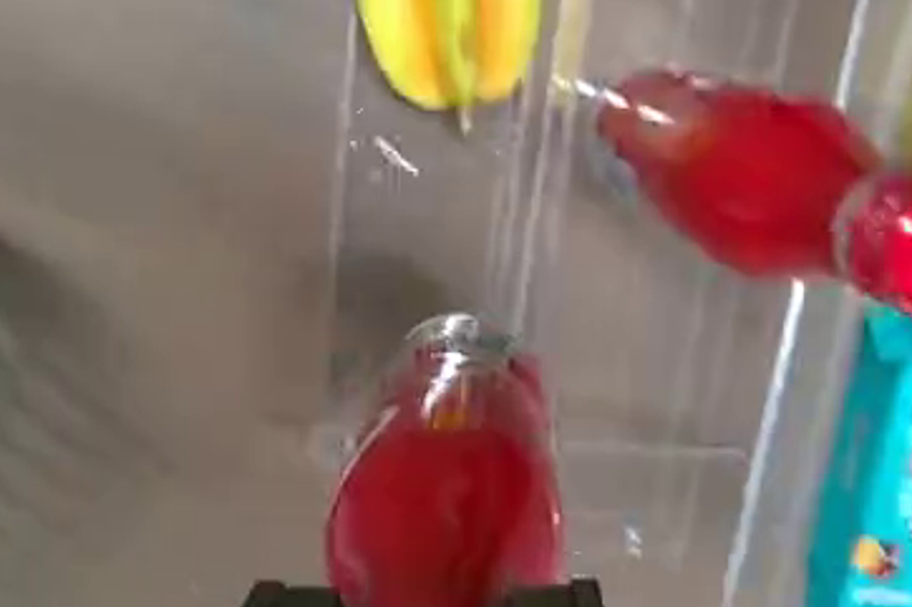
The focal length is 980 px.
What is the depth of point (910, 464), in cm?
29.5
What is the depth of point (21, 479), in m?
0.45
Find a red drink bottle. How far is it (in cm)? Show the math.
Position in the image: (769, 180)
Endpoints: (777, 275), (821, 105)
Apparent size = sqrt((821 - 777)**2 + (275 - 105)**2) = 176 px
Real size ~ 4.5 cm
Distance from the camera = focal length * real size / apparent size = 980 * 4.5 / 176 = 25.1 cm
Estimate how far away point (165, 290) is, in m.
0.43
